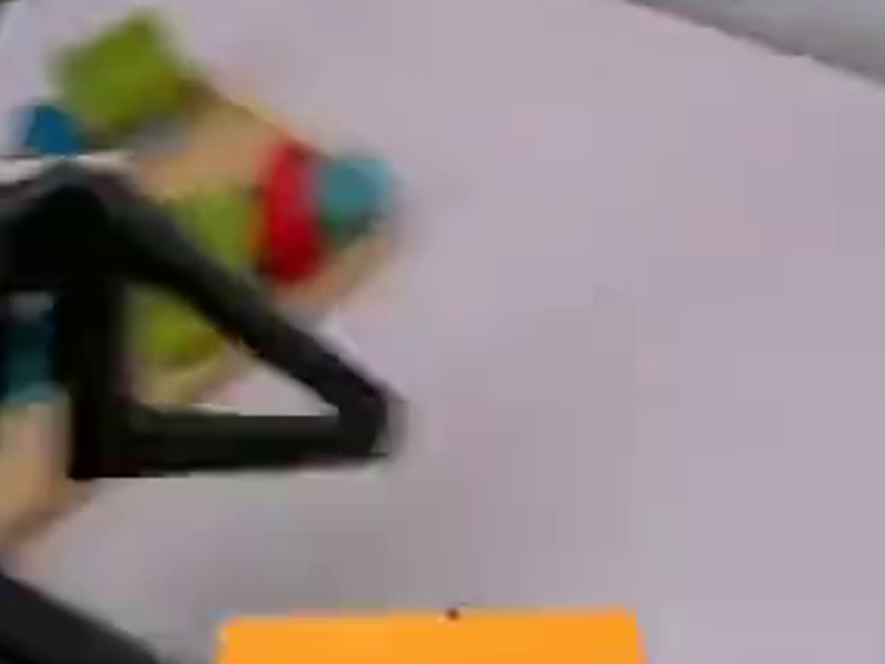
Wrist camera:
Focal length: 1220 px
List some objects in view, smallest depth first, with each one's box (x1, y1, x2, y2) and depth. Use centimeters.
blue block: [3, 304, 53, 403], 24.4 cm
red block: [258, 140, 329, 282], 50.4 cm
blue block: [311, 152, 394, 242], 51.3 cm
green block: [56, 12, 202, 143], 62.7 cm

